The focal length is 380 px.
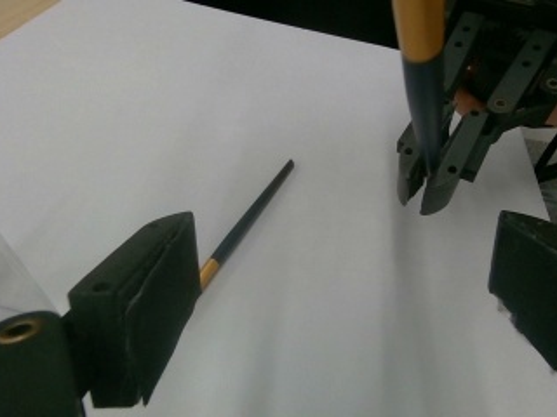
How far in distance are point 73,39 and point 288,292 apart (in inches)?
12.69

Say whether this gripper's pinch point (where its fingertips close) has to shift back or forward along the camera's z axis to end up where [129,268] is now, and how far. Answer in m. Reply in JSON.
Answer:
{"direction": "back", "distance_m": 0.042}

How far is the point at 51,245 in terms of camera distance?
0.229m

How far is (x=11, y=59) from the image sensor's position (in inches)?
13.30

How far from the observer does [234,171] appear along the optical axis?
0.932 feet

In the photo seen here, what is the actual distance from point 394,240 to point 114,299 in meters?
0.223

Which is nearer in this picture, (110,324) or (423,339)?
(110,324)

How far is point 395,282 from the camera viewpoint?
0.780ft

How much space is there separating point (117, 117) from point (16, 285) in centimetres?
18.7

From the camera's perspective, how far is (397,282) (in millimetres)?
238

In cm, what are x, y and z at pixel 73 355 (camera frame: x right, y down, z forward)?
(-3.4, 2.5, 6.6)

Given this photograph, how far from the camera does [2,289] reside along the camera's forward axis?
146 mm

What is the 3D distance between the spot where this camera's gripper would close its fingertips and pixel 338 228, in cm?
15.0

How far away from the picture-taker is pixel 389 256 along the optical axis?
250mm

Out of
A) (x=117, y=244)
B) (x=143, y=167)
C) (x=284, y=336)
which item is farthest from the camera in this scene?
(x=143, y=167)

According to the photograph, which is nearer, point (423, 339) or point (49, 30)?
point (423, 339)

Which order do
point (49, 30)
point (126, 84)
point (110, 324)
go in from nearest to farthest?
point (110, 324)
point (126, 84)
point (49, 30)

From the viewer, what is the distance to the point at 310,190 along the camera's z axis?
0.280m

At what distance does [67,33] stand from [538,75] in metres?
0.397

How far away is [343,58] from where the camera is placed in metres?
0.409

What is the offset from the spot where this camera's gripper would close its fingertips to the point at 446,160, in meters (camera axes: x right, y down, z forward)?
(0.042, -0.025, 0.020)

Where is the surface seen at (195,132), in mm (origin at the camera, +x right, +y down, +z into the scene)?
(-65, -60, 306)

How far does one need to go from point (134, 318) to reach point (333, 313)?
0.168 meters

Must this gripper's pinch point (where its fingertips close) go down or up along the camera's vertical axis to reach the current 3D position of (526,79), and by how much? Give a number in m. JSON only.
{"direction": "up", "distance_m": 0.060}

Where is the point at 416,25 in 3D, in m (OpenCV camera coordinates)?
(0.023, -0.031, 0.062)

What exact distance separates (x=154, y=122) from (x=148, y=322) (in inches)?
10.38

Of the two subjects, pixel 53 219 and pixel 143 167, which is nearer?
pixel 53 219
